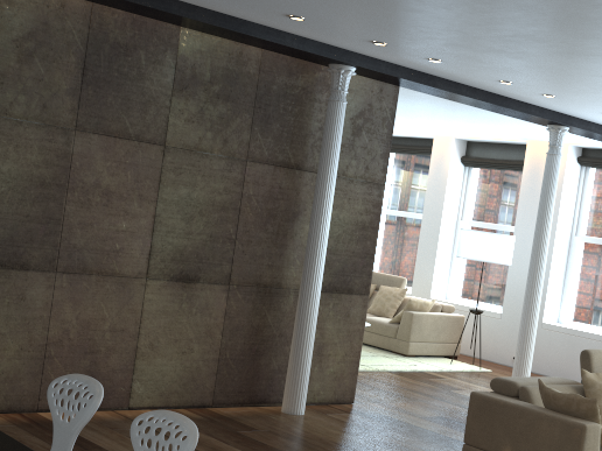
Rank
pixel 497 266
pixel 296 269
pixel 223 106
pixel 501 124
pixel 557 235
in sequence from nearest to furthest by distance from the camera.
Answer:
1. pixel 223 106
2. pixel 296 269
3. pixel 501 124
4. pixel 557 235
5. pixel 497 266

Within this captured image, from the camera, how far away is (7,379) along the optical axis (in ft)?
23.9

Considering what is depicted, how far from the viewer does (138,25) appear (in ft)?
25.0

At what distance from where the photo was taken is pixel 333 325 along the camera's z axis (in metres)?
9.08

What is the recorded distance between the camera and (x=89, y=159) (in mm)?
7496

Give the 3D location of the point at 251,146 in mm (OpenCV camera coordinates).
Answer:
(-390, -632, 8350)

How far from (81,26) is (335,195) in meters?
2.65

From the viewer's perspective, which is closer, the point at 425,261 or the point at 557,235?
the point at 557,235

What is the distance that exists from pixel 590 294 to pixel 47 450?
27.5 ft

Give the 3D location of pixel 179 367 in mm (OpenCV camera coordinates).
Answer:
(-941, 1108, 8137)

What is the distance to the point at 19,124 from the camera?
7.16 metres

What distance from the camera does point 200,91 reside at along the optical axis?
26.3 feet

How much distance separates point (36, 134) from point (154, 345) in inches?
72.0

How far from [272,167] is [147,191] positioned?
1155mm

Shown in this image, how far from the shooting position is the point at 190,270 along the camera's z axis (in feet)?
26.6

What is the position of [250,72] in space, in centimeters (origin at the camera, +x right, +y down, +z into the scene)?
(-39, -120, 827)

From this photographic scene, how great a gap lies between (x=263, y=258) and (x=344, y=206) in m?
0.95

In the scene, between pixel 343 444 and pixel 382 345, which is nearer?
pixel 343 444

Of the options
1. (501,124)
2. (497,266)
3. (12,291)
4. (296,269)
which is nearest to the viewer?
(12,291)

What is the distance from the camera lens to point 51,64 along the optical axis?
7.26 meters

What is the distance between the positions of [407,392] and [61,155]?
461 centimetres

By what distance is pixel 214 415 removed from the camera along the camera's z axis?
26.6ft

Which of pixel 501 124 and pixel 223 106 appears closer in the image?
pixel 223 106
